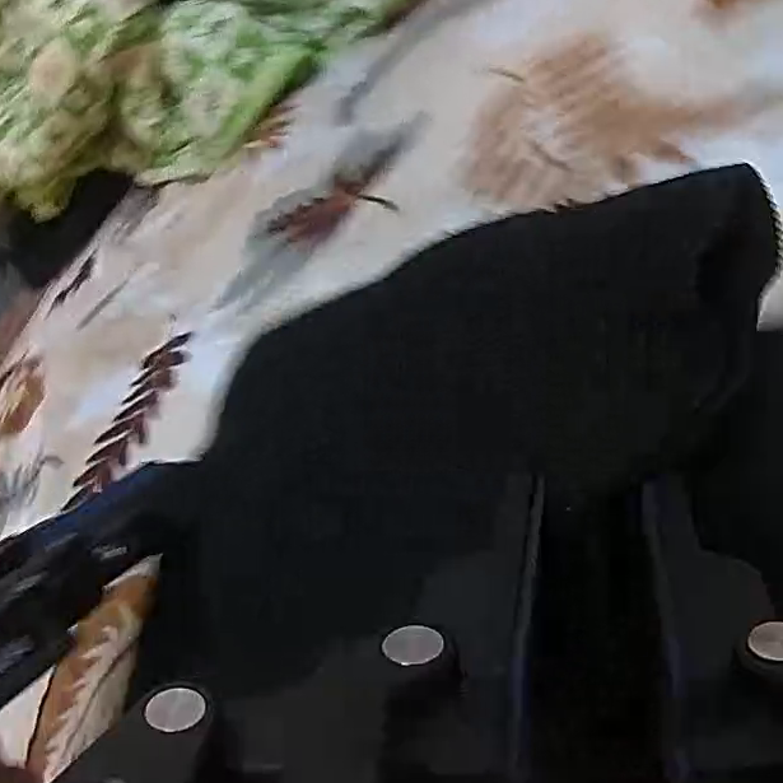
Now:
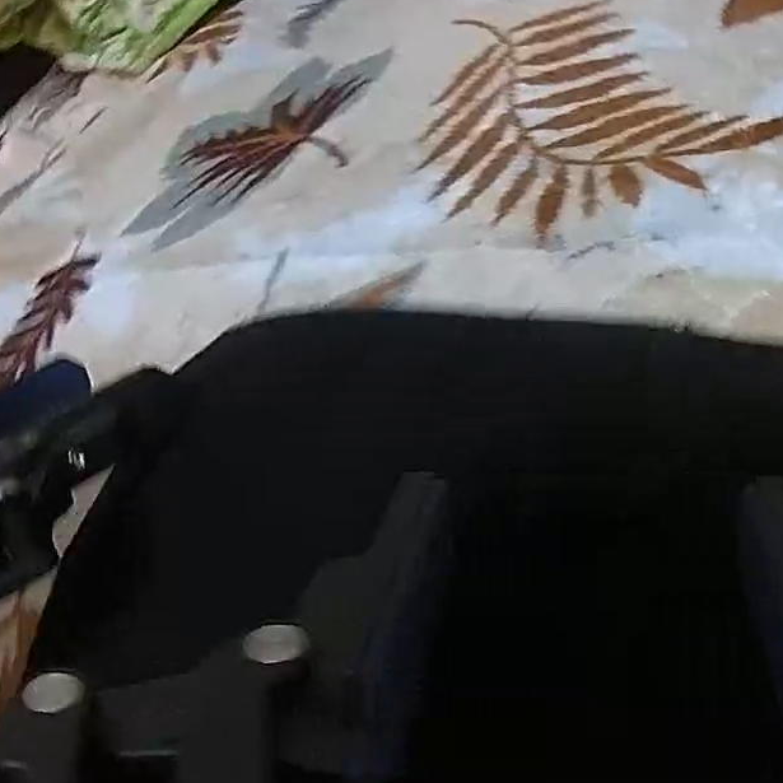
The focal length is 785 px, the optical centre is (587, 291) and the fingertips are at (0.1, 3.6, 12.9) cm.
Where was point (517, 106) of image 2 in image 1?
[533, 131]
